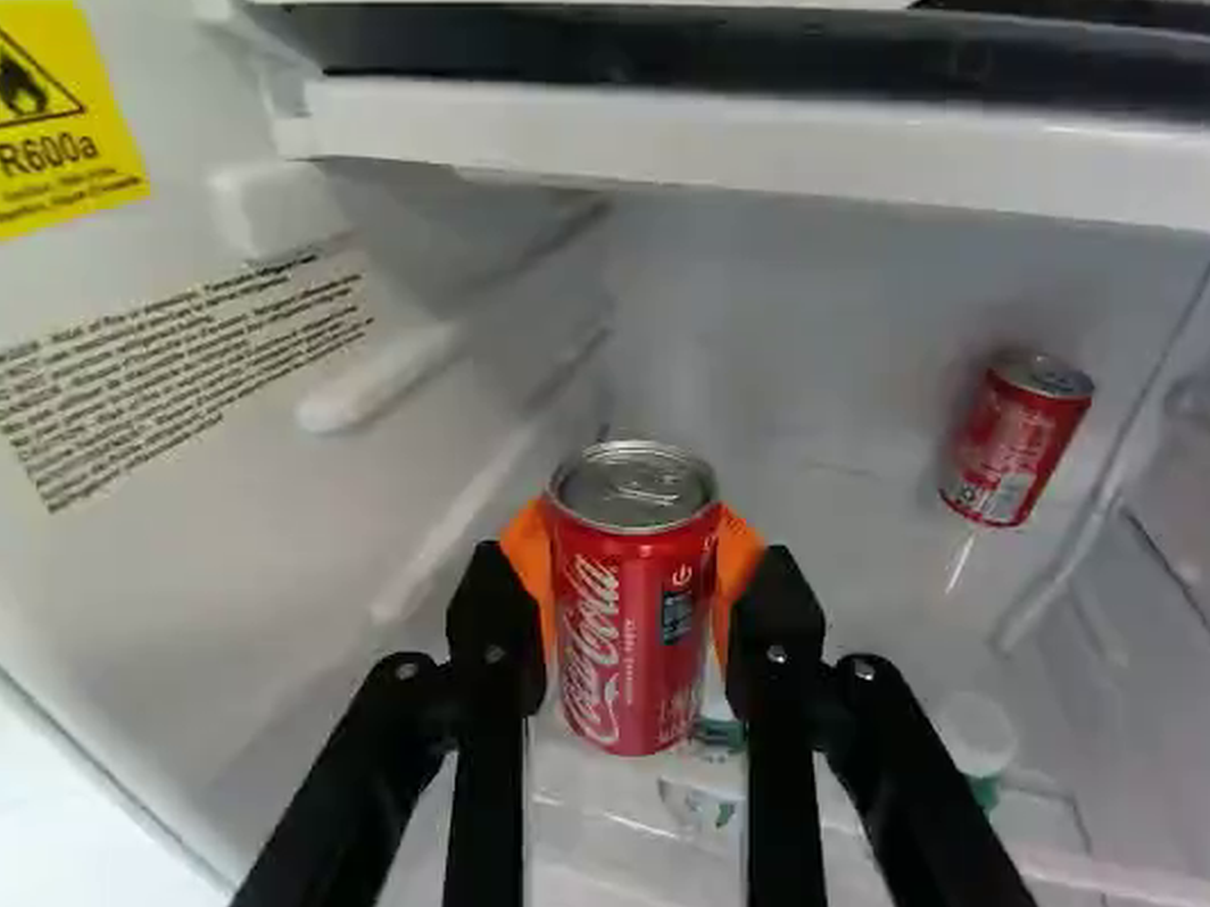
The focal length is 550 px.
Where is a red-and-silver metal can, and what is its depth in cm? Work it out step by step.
Location: (1031, 408)
Edge pixels: (973, 518), (1053, 357)
Size in pixels = √((1053 - 973)² + (518 - 357)²) = 180 px
Real size ≈ 11.2 cm
Depth = focal length × real size / size in pixels = 550 × 11.2 / 180 = 34.2 cm
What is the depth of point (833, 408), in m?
0.411
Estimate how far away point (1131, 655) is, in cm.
34.8
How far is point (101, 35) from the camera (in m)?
0.092
